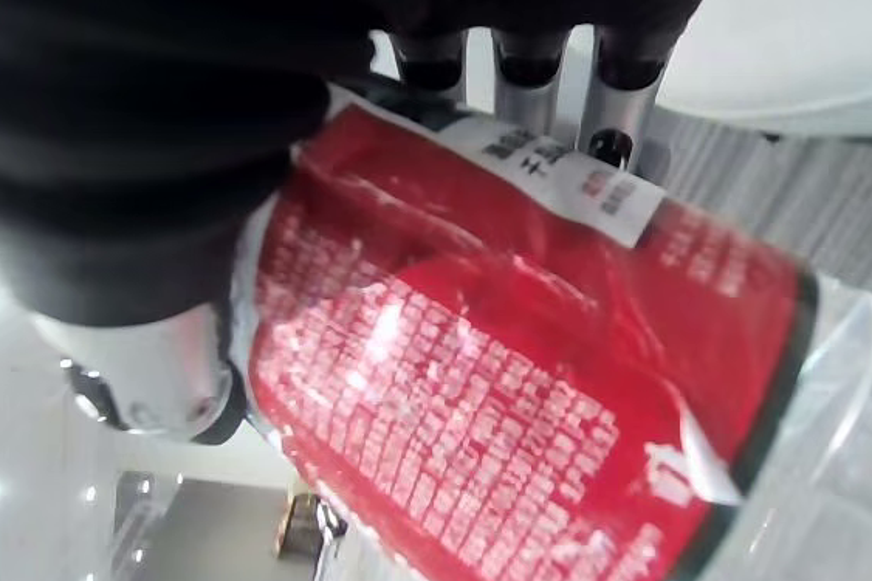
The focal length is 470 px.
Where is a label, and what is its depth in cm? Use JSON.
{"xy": [535, 388], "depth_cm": 6.2}
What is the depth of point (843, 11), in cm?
35.3
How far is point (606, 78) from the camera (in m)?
0.093
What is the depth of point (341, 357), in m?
0.070
